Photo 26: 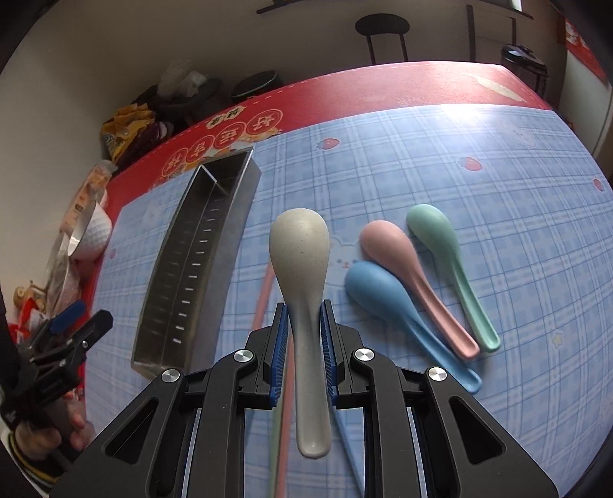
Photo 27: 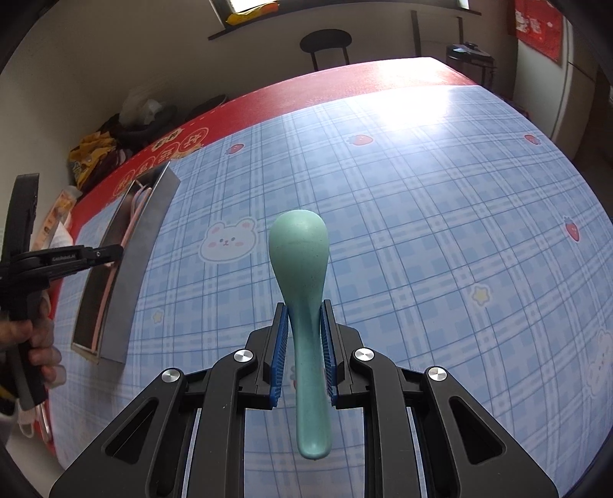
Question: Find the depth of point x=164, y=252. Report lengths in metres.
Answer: Roughly 0.247m.

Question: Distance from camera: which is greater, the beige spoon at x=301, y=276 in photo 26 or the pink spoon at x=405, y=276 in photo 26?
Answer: The pink spoon lies farther out.

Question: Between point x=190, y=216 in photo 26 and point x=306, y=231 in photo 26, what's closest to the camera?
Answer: Point x=306, y=231 in photo 26 is closer to the camera.

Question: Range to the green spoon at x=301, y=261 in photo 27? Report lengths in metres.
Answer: The depth is 0.124m.

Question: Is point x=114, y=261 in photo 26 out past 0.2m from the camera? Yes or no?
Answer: yes

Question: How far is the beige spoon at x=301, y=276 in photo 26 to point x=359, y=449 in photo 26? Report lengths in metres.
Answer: 0.149m or so.

